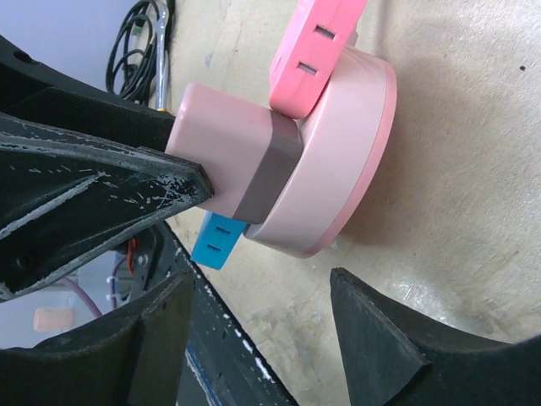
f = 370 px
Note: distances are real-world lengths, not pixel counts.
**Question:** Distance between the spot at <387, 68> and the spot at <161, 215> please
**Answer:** approx 101 mm

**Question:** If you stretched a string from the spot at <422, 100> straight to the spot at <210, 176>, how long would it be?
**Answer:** Somewhere around 110 mm.

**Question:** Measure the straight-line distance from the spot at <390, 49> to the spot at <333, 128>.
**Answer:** They're about 93 mm apart.

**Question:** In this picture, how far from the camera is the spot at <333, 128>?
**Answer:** I'd say 128 mm.

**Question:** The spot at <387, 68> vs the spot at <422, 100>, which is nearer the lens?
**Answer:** The spot at <387, 68>, I think.

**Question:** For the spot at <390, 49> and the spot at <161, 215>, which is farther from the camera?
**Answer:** The more distant is the spot at <390, 49>.

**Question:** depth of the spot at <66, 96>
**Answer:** Estimated at 137 mm.

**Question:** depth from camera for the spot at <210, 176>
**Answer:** 129 mm.

